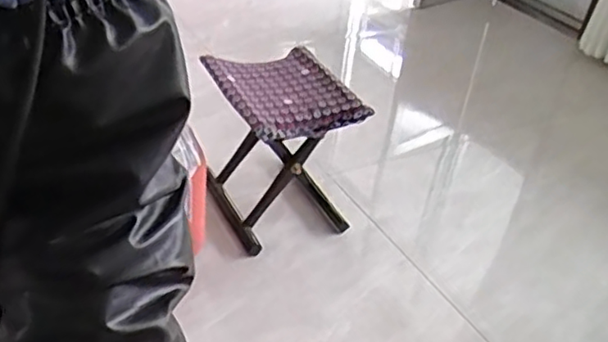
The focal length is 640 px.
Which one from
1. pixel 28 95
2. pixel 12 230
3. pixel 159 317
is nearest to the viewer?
pixel 28 95

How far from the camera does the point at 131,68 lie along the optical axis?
0.31 meters

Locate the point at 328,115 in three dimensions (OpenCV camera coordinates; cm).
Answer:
(5.3, -12.2, 140.6)

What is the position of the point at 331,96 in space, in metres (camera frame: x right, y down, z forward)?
(0.062, -0.169, 1.436)

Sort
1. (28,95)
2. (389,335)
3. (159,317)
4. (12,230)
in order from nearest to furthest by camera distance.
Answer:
(28,95)
(12,230)
(159,317)
(389,335)

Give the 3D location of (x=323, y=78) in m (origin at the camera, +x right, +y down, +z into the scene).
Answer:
(0.045, -0.219, 1.498)

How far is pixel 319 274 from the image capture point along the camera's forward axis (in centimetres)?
147.1

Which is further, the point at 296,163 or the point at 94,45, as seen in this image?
the point at 296,163

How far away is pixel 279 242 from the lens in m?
1.54

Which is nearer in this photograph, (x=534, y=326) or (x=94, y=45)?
(x=94, y=45)

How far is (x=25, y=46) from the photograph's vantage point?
0.904ft

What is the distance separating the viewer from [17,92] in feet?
0.93

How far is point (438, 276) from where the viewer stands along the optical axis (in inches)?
70.04

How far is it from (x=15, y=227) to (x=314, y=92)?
1165 mm

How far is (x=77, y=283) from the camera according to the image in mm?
330

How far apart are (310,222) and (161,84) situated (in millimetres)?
1311

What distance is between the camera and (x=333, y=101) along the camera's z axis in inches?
56.03

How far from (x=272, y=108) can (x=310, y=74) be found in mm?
189

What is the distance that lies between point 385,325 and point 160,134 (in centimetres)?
113.9

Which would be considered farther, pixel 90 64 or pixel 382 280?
pixel 382 280

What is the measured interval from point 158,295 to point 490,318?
1.27 meters

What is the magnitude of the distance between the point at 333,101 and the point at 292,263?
391 millimetres

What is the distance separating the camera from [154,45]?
12.40 inches
